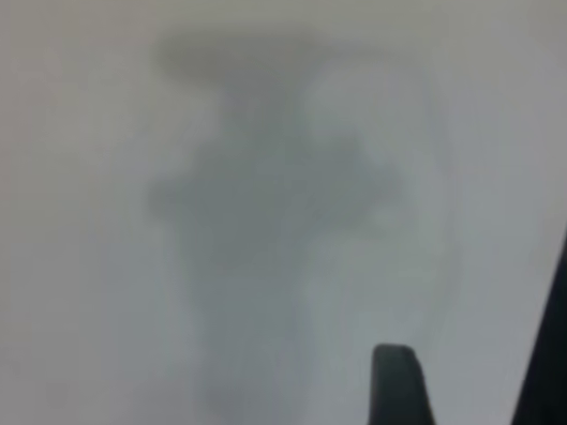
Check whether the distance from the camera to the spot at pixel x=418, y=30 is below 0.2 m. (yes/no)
No.
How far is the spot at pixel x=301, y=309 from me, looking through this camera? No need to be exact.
Roughly 44 cm.
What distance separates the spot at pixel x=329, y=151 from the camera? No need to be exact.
Roughly 43 cm.
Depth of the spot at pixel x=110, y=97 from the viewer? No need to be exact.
Roughly 39 cm.
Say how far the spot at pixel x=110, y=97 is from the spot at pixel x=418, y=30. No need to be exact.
Roughly 20 cm.
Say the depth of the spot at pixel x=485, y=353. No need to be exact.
Roughly 48 cm.
